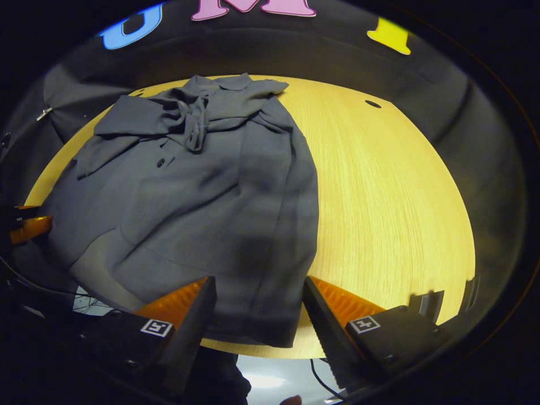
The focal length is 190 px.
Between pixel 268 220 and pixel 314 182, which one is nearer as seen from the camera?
pixel 268 220

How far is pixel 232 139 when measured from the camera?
244mm

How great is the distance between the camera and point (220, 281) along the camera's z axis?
0.434 feet

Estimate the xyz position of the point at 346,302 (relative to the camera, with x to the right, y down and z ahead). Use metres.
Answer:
(0.052, 0.072, 0.093)

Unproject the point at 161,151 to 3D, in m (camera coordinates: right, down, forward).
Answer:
(-0.159, -0.088, 0.223)

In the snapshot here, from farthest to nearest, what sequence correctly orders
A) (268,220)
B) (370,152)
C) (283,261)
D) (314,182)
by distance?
(370,152) > (314,182) > (268,220) > (283,261)

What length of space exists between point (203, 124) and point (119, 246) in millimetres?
206

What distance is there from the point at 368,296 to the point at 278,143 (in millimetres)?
233

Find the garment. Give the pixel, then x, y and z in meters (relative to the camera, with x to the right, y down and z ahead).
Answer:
(197, 185), at (-0.076, -0.020, 0.178)

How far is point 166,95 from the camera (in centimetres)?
19.3

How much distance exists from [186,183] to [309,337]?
0.21m

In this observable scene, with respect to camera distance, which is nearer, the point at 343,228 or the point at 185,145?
the point at 343,228

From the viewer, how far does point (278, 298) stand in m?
0.13

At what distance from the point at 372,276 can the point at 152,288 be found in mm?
208

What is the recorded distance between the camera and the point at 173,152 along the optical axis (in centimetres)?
22.1

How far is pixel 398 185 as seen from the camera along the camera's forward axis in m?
0.22

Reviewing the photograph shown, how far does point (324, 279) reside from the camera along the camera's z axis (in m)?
0.14

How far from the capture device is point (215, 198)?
0.576 feet
